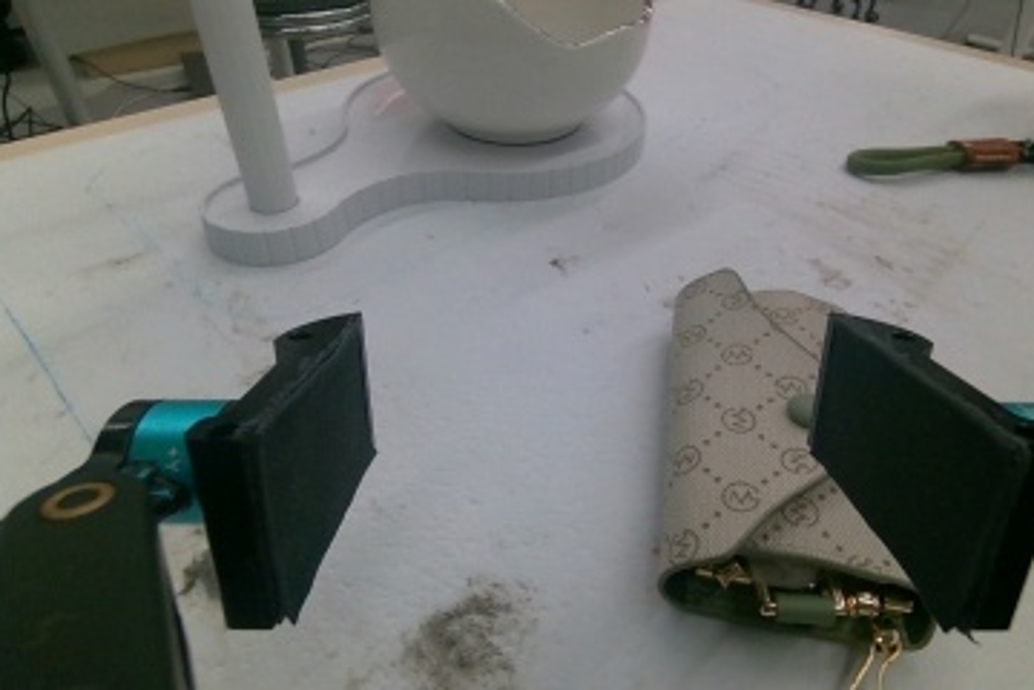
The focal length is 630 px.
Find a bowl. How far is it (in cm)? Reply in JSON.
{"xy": [512, 67], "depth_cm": 26.6}
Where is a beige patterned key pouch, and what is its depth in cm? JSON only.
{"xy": [779, 564], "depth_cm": 14.2}
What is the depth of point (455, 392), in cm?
20.4
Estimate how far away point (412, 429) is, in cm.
19.1
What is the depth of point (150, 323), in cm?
22.3
